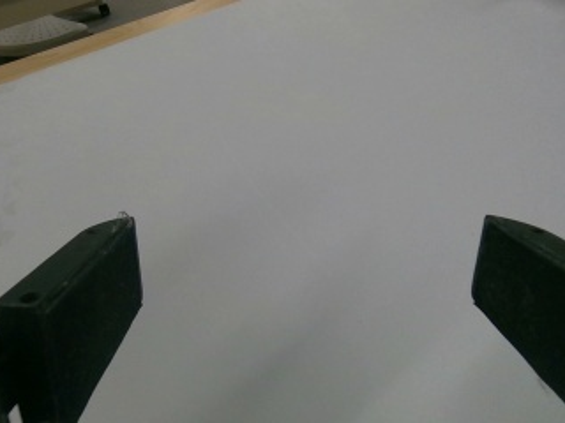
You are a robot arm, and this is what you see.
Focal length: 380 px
(1) What is the depth value of the surface at column 285, row 192?
Solution: 21.8 cm.
(2) If I'm looking through this camera, how far away is the bare white table at column 288, row 133?
Solution: 25.4 cm.
(3) I need to know: is the surface at column 467, row 53 over 10 cm from the camera?
Solution: Yes.
